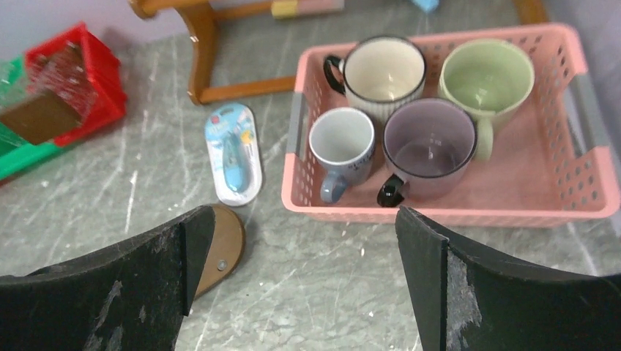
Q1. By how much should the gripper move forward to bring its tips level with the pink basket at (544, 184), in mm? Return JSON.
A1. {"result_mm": 136}

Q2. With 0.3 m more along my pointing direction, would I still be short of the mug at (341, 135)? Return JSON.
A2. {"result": false}

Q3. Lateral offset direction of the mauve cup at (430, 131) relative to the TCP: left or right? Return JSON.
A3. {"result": "right"}

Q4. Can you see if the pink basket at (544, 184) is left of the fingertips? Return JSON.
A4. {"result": false}

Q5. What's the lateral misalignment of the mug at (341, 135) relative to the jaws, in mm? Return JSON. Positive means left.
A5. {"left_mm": -33}

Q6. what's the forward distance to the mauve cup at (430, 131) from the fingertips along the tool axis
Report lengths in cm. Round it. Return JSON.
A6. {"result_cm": 19}

